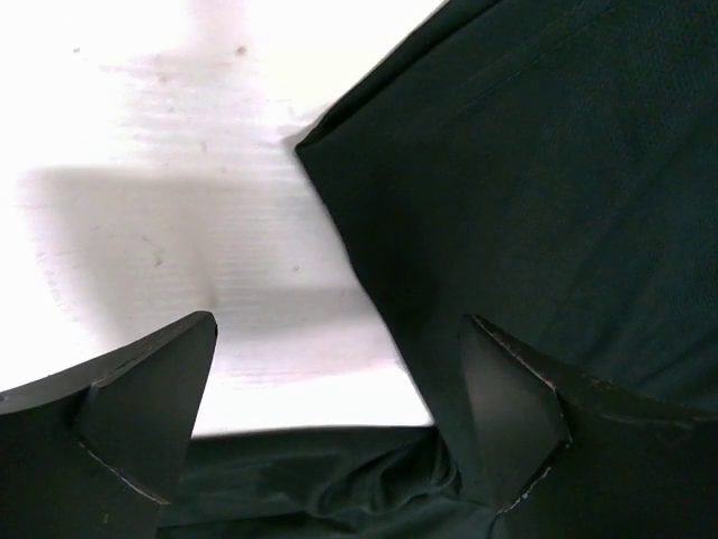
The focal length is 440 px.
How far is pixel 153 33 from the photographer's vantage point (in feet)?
0.326

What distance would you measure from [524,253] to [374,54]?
0.092 meters

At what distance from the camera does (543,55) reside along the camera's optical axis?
0.406 feet

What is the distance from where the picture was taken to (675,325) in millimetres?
213

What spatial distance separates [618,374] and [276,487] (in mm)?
185

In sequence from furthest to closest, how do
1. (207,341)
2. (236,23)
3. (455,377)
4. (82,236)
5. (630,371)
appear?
(630,371) → (455,377) → (207,341) → (82,236) → (236,23)

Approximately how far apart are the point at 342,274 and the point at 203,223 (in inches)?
1.95

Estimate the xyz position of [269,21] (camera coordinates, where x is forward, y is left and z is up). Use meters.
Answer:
(0.104, 0.021, 0.059)

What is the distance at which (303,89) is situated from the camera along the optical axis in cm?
11.5

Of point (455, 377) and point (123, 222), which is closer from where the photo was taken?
point (123, 222)

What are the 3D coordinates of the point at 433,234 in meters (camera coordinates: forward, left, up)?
(0.151, -0.025, 0.012)

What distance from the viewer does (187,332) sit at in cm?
12.7

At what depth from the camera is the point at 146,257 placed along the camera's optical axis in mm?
132

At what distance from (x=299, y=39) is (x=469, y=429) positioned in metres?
0.191

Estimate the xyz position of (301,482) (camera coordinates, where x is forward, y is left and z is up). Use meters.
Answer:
(0.220, 0.029, -0.107)

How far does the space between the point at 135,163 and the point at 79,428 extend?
0.069 metres

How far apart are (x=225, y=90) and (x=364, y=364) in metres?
0.118

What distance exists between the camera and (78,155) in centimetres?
11.1

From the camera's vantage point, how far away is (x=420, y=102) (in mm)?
123

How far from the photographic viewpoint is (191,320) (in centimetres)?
13.5

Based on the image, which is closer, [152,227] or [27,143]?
[27,143]

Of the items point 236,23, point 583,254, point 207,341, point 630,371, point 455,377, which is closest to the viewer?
point 236,23
